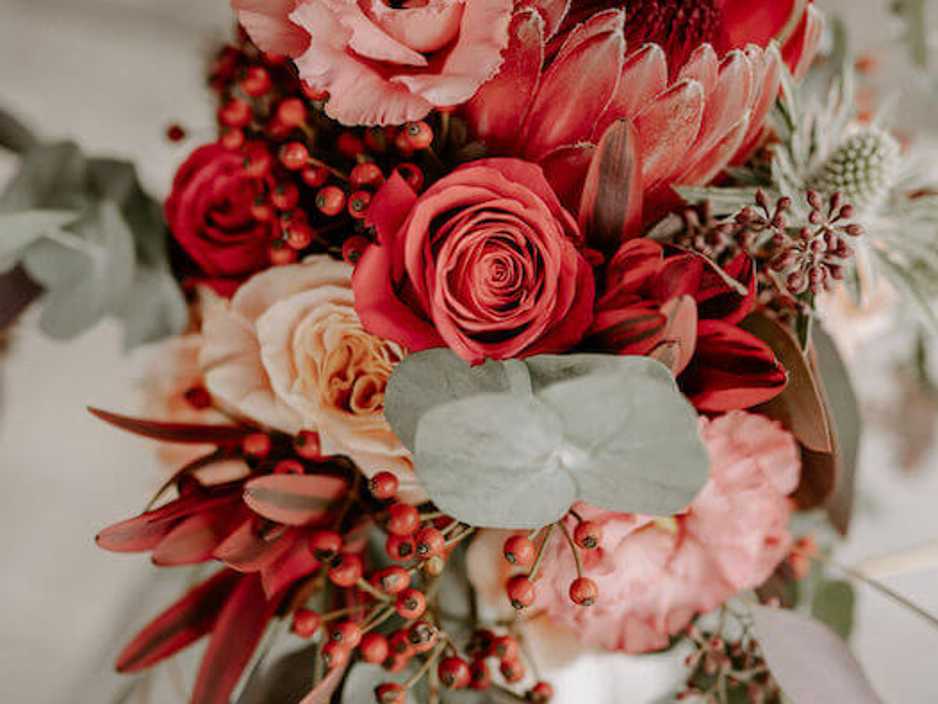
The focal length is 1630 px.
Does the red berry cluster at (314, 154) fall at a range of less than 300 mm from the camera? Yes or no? no
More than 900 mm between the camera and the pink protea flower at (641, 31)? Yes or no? no
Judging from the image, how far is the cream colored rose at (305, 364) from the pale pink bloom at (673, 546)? about 108 mm
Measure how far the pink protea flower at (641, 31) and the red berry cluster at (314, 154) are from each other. about 98 mm
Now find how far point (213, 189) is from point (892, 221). about 193 mm
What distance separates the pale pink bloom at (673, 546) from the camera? about 432 mm
